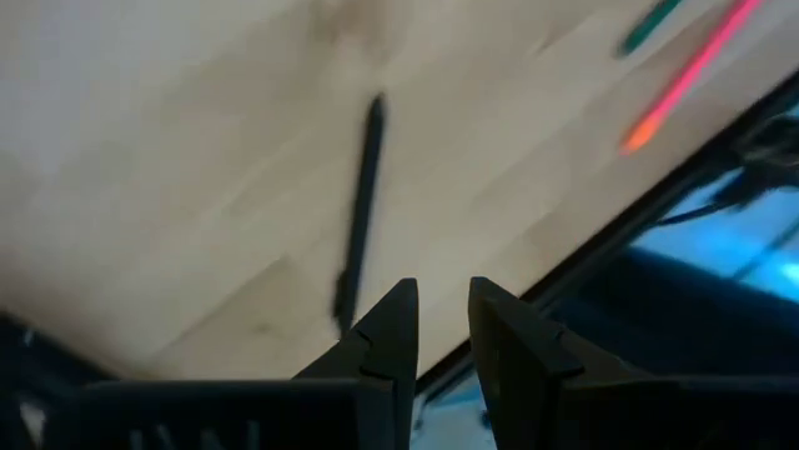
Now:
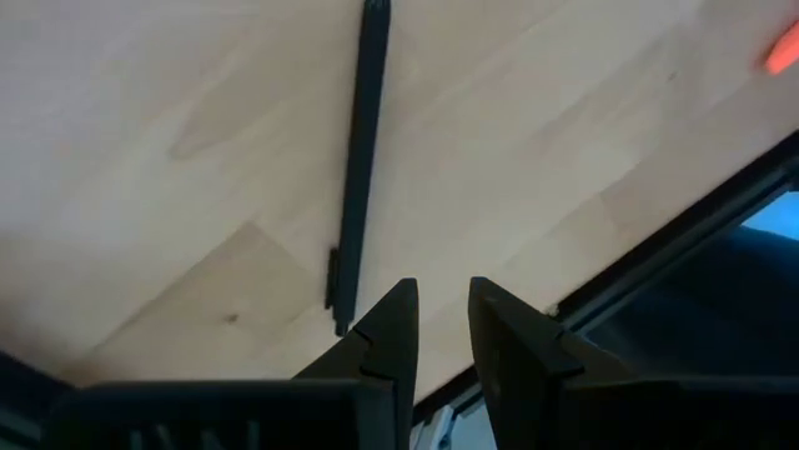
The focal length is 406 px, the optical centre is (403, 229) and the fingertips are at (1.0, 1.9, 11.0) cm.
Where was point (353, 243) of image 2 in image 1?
[356, 266]
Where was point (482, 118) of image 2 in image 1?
[447, 178]
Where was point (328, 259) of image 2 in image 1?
[337, 280]
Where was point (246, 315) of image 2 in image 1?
[275, 326]
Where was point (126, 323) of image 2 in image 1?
[183, 334]
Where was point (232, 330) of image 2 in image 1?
[265, 338]
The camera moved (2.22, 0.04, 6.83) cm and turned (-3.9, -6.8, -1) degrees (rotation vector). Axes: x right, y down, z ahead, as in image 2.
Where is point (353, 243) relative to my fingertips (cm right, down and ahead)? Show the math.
In image 1: (356, 266)
Lens distortion: small
Corrected for the turn = (356, 266) rotated by (3.9, 6.8, 1) degrees = (404, 238)
Parallax in x = 404 − 353 = 51 px
Pixels from centre = 404 − 403 = 1 px
Depth = (focal length × move right − pixels from centre × move ahead) / parallax = (406 × 2.22 − 1 × 6.83) / 51 = (901.32 − 6.83) / 51 = 894.49 / 51 = 17.5 cm
Right of the camera = (x − centre x) × depth / focal length = (353 − 403) × 17.5 / 406 = -2.2 cm
Down from the camera = (y − centre y) × depth / focal length = (243 − 229) × 17.5 / 406 = 0.6 cm
Offset = (right, down, depth) − fingertips = (-2.2, 0.6, 17.5) − (1.0, 1.9, 11.0) = (-3.2, -1.3, 6.5) cm
Would the fingertips close on that exact spot? no
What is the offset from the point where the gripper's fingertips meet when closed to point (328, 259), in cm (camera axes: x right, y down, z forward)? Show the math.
In image 1: (337, 280)
Lens distortion: small
Corrected for the turn = (337, 280) rotated by (3.9, 6.8, 1) degrees = (385, 251)
Parallax in x = 385 − 328 = 57 px
Pixels from centre = 385 − 403 = -18 px
Depth = (focal length × move right − pixels from centre × move ahead) / parallax = (406 × 2.22 − (-18) × 6.83) / 57 = (901.32 − (-122.94)) / 57 = 1024.26 / 57 = 18.0 cm
Right of the camera = (x − centre x) × depth / focal length = (328 − 403) × 18.0 / 406 = -3.3 cm
Down from the camera = (y − centre y) × depth / focal length = (259 − 229) × 18.0 / 406 = 1.3 cm
Offset = (right, down, depth) − fingertips = (-3.3, 1.3, 18.0) − (1.0, 1.9, 11.0) = (-4.3, -0.6, 7.0) cm
Would the fingertips close on that exact spot? no
